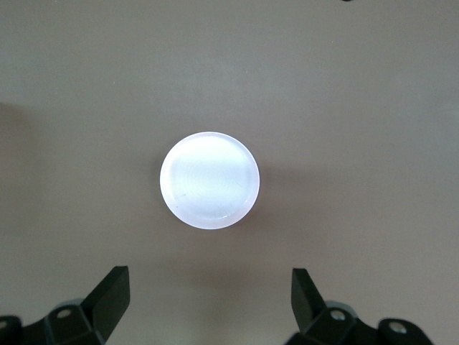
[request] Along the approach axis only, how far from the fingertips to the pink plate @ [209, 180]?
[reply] Approx. 370 mm.
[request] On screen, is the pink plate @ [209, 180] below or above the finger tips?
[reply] Above.
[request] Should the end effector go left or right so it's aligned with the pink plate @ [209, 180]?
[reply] Left.
